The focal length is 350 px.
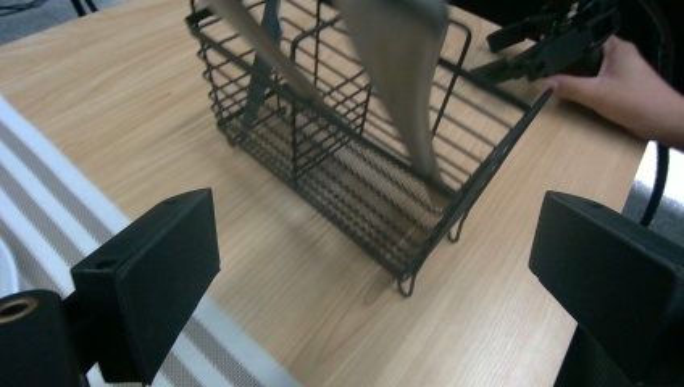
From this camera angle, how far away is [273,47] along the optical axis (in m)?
0.13

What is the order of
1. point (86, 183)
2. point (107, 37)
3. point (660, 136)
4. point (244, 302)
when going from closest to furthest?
point (244, 302)
point (86, 183)
point (660, 136)
point (107, 37)

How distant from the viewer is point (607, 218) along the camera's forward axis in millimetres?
76

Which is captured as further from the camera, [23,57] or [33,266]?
[23,57]

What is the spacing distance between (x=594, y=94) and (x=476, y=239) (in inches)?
7.88

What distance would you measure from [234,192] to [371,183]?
116 mm

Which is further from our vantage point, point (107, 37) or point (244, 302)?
point (107, 37)

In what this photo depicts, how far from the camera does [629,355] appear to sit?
0.222ft

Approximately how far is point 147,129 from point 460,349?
1.044 ft

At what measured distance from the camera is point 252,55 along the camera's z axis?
15.78 inches

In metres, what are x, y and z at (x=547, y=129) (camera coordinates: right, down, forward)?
(0.215, -0.066, 0.360)

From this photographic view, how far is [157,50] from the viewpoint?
390 millimetres

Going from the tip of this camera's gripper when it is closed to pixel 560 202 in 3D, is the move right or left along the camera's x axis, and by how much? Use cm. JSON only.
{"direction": "right", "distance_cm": 4.3}

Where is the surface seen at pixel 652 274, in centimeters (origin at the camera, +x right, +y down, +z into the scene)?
(5.6, 1.5, 6.2)

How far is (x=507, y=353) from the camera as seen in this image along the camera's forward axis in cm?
23.1

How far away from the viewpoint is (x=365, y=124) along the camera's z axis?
1.132 ft

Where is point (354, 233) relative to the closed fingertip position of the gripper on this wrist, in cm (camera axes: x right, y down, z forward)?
(0.0, 2.5, 16.2)

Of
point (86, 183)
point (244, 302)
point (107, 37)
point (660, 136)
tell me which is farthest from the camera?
point (107, 37)

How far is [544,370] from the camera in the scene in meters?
0.23

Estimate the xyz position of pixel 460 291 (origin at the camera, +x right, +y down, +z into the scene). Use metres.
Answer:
(0.088, 0.072, 0.254)

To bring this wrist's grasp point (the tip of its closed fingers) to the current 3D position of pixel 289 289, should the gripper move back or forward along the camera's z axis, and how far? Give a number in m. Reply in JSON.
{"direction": "forward", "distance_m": 0.133}

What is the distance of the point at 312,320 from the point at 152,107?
0.847 feet

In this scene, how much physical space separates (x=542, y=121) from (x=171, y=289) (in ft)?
1.30

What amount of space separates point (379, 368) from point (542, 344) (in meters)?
0.11

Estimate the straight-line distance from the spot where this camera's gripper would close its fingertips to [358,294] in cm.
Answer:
15.0

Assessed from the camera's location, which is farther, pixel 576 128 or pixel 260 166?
pixel 576 128

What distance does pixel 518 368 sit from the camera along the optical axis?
22.6cm
